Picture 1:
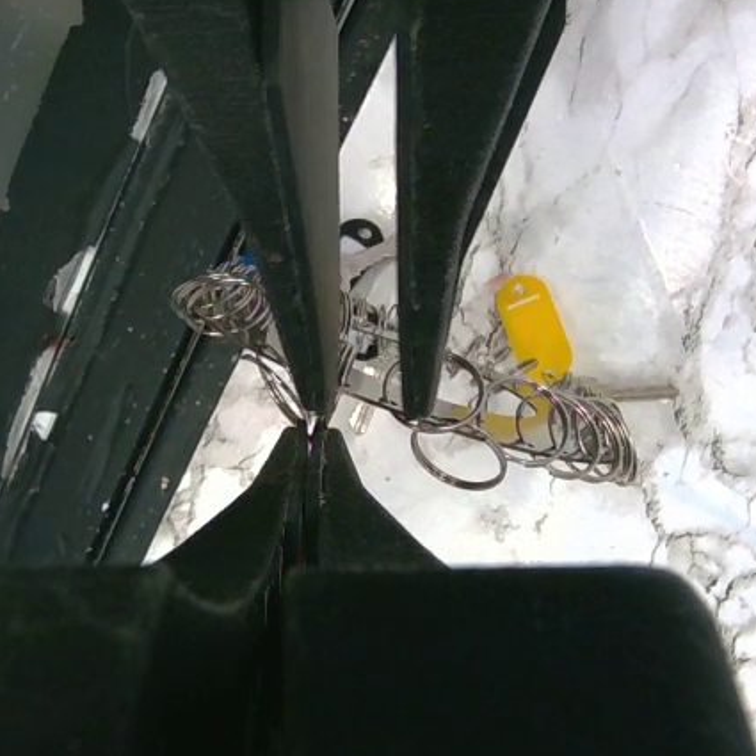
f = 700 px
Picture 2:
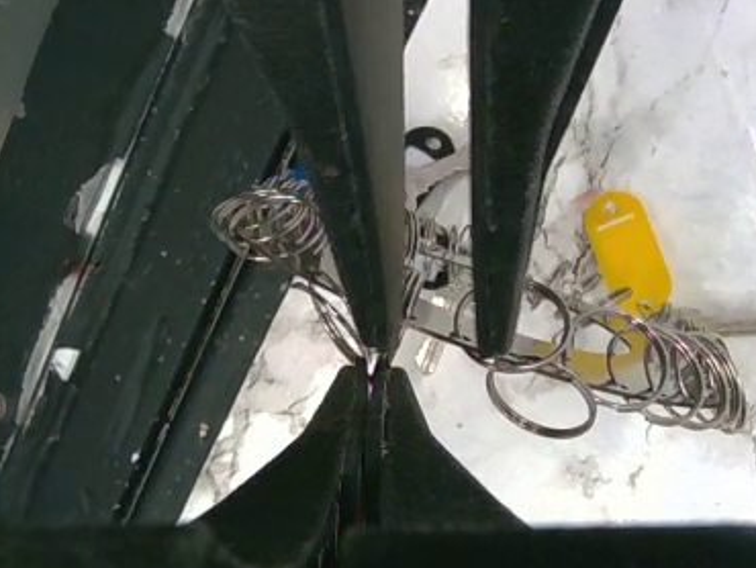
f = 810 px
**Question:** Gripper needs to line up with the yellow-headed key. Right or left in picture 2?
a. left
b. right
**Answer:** b.

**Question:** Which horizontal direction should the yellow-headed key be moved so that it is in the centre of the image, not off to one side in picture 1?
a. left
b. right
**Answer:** a.

